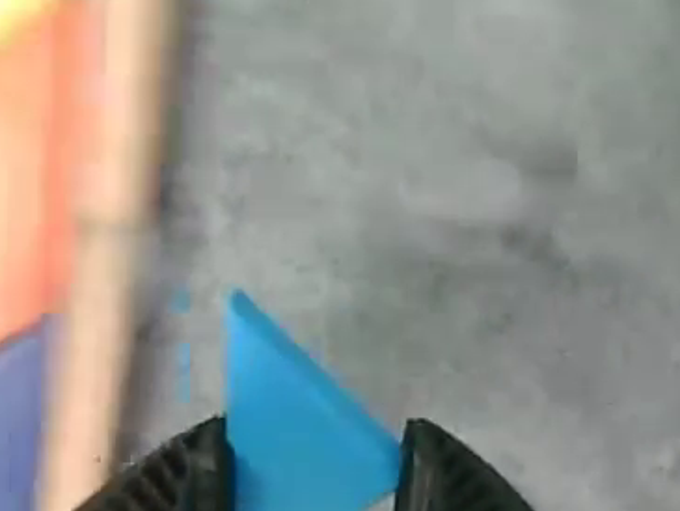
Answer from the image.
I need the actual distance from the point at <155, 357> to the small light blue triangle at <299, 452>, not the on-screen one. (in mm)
I get 38 millimeters.

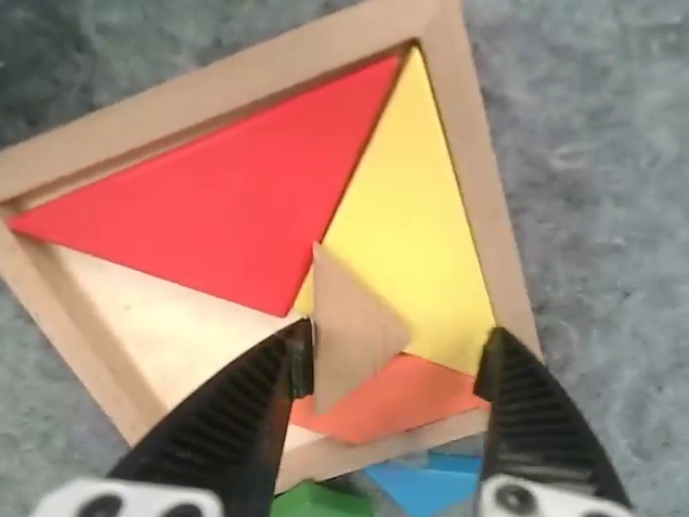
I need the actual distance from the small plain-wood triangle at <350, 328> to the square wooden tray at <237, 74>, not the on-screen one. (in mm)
I get 65 millimeters.

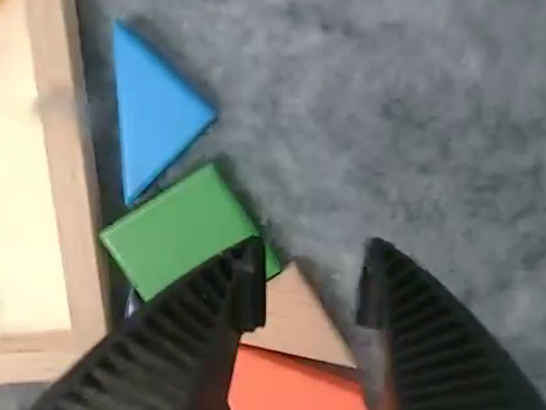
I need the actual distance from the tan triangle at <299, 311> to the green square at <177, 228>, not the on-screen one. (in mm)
I get 39 millimeters.

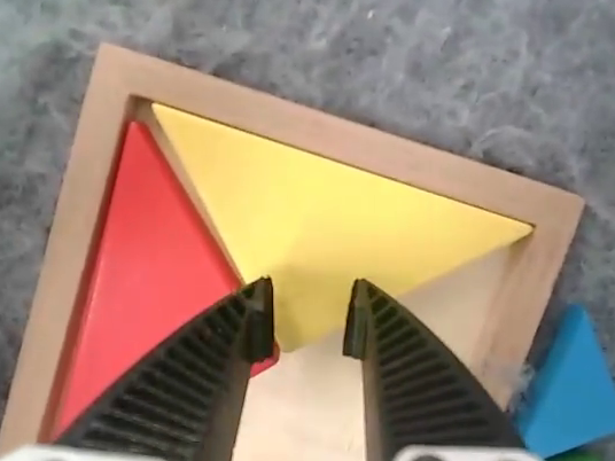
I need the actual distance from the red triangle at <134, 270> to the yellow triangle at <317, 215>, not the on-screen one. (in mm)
I get 47 millimeters.

